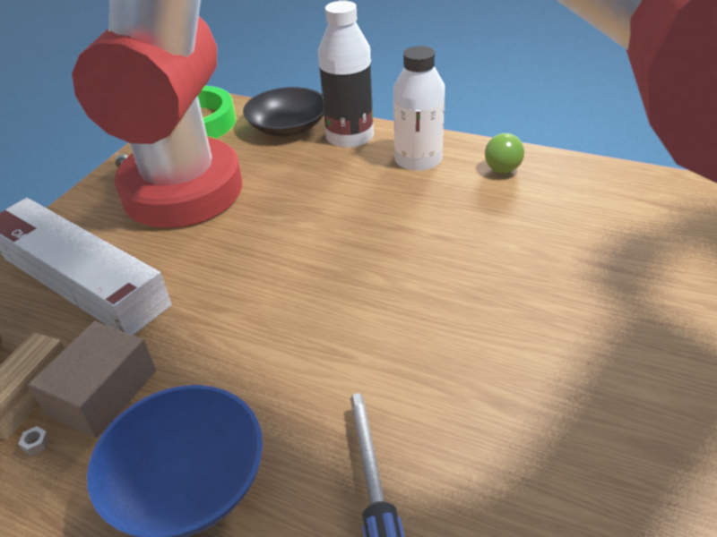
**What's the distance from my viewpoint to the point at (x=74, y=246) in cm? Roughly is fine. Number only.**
57

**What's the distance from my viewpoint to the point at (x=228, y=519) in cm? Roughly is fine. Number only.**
41

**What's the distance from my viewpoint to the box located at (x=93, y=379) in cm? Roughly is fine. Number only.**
46

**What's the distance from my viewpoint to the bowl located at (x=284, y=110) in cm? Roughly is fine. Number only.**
79

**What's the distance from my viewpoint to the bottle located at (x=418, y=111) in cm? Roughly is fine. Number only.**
65

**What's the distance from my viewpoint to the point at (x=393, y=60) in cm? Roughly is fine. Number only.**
228

